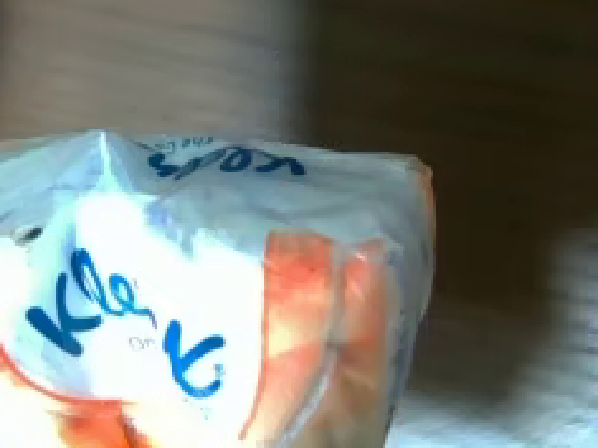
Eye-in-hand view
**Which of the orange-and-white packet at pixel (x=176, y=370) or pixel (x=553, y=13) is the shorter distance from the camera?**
the orange-and-white packet at pixel (x=176, y=370)

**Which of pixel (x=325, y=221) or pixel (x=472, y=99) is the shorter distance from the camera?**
pixel (x=325, y=221)

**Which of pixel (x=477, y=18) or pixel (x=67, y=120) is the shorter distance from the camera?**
pixel (x=477, y=18)

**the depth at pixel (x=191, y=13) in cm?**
12.6 centimeters

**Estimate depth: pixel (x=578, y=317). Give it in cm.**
11.2 centimeters

